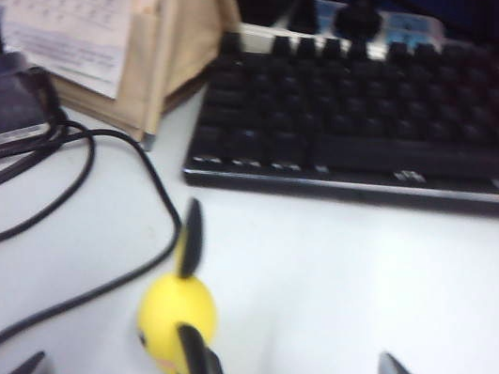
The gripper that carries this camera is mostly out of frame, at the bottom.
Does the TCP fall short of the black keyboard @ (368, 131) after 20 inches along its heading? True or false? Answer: False.
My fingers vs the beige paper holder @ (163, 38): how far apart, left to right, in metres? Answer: Left 0.049 metres.
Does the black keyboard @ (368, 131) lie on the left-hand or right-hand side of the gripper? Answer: Right.
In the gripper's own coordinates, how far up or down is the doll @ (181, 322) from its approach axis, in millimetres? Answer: Down 30 millimetres.
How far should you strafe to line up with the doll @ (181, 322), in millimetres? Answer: Left 15 millimetres.
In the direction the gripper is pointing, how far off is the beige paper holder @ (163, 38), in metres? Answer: 0.208 metres.
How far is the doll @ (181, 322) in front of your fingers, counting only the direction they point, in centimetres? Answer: 3.8 centimetres.
